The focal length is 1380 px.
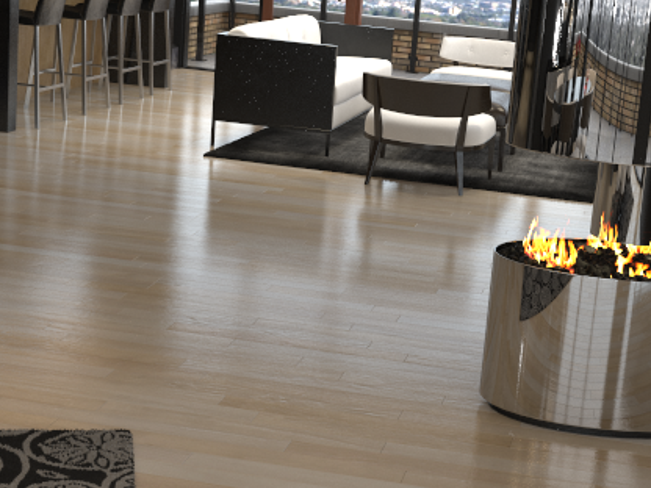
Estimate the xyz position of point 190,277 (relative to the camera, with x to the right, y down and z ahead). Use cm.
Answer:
(-58, 14, 597)

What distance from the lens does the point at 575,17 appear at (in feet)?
13.6

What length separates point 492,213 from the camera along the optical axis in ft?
25.6

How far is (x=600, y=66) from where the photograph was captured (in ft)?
13.6

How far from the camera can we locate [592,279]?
4.28 metres

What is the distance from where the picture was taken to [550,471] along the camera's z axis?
4.09 m

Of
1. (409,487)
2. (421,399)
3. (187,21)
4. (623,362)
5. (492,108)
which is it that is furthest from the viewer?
(187,21)

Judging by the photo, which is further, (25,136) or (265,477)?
(25,136)

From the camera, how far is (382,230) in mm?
7153

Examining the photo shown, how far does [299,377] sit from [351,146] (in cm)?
500

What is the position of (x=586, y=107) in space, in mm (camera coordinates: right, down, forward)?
(797, -419, 4181)

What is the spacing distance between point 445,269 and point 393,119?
6.77 ft

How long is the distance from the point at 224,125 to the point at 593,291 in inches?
245

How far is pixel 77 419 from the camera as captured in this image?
4.26m

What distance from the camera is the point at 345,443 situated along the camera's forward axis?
421 cm

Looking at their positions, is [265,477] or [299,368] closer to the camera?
[265,477]

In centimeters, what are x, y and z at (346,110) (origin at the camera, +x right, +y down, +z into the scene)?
(15, -92, 951)

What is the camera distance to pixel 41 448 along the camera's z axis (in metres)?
3.98

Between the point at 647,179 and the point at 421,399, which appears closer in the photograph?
the point at 647,179

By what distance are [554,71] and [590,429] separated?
45.7 inches

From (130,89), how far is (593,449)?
8098 millimetres

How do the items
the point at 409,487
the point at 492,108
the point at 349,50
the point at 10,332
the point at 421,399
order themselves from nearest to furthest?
the point at 409,487
the point at 421,399
the point at 10,332
the point at 492,108
the point at 349,50

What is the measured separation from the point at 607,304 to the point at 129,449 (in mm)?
1525
